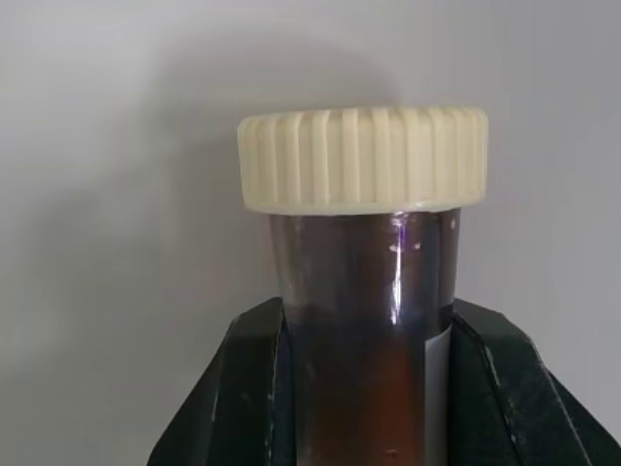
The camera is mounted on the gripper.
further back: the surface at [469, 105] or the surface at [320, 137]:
the surface at [469, 105]
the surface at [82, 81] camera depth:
9 cm
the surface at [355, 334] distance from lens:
8 cm
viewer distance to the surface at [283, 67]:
10 cm
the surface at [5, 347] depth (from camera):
10 cm
